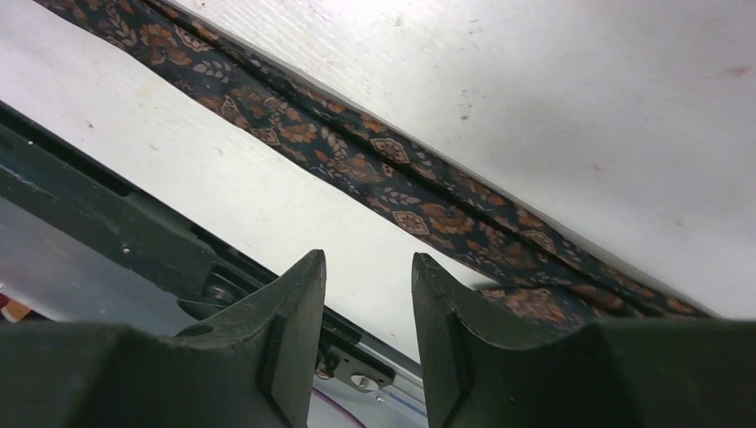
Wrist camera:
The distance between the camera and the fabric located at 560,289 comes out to 21.4 cm.
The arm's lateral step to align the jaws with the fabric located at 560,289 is 10.6 cm to the right.
